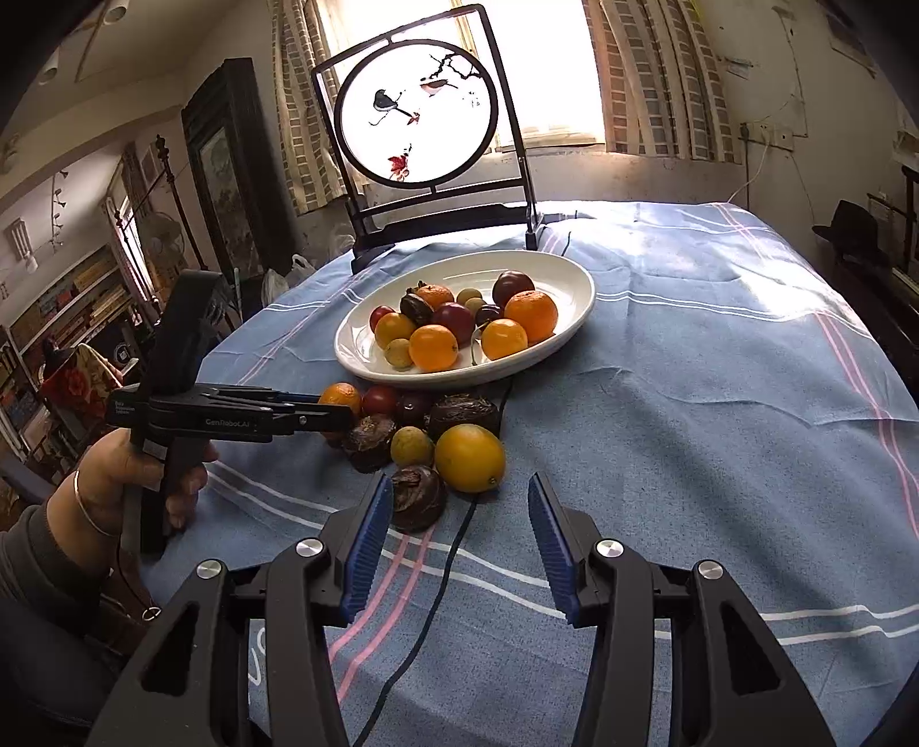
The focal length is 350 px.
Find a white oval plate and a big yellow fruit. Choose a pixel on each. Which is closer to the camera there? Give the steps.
White oval plate: at (563, 278), depth ~ 34.7 cm
Big yellow fruit: at (467, 452), depth ~ 18.5 cm
Compare the depths: 18.5 < 34.7
Closer to the camera: big yellow fruit
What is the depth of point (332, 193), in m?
1.15
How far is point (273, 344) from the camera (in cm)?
45.6
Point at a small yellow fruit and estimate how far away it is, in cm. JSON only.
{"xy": [409, 447], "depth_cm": 21.3}
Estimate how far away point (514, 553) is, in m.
0.16
